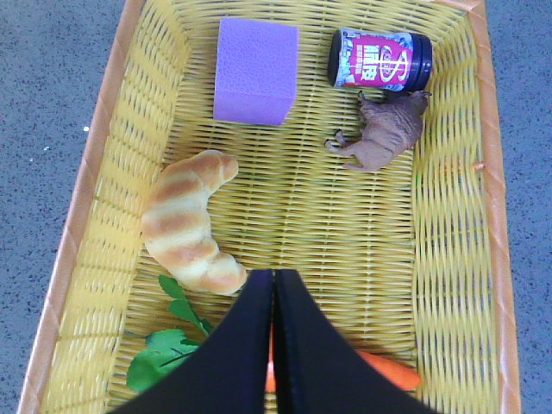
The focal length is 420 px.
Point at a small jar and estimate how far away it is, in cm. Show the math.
Pixel: (385, 60)
Opposite edges: (329, 56), (431, 64)
Size in the image = sqrt((431 - 329)^2 + (64 - 56)^2) = 102 px
True size: about 8.4 cm
Distance from the camera = focal length * true size / size in the image = 420 * 8.4 / 102 = 34.6 cm
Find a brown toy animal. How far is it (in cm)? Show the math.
Pixel: (392, 131)
Opposite edges: (352, 169), (404, 93)
Size in the image = sqrt((404 - 352)^2 + (169 - 93)^2) = 92 px
True size: about 7.9 cm
Distance from the camera = focal length * true size / size in the image = 420 * 7.9 / 92 = 36.1 cm
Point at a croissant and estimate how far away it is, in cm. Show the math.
Pixel: (177, 236)
Opposite edges: (186, 158), (196, 290)
Size in the image = sqrt((196 - 186)^2 + (290 - 158)^2) = 132 px
True size: about 9.9 cm
Distance from the camera = focal length * true size / size in the image = 420 * 9.9 / 132 = 31.5 cm
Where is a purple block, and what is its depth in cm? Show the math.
Pixel: (255, 82)
Opposite edges: (253, 122), (260, 22)
Size in the image = sqrt((260 - 253)^2 + (122 - 22)^2) = 100 px
True size: about 7.7 cm
Distance from the camera = focal length * true size / size in the image = 420 * 7.7 / 100 = 32.3 cm
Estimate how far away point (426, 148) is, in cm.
36.5
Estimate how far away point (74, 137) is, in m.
0.356
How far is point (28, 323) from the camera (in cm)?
31.7
